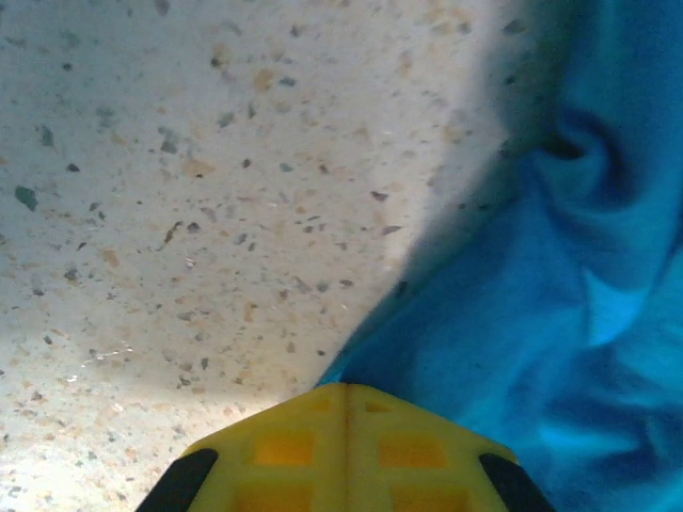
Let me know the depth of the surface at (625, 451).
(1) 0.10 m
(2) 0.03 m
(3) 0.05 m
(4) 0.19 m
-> (1) 0.10 m
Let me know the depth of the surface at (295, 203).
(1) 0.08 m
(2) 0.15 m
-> (1) 0.08 m
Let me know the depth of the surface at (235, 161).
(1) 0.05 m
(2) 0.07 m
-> (2) 0.07 m
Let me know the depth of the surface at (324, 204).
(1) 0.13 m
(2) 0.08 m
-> (2) 0.08 m
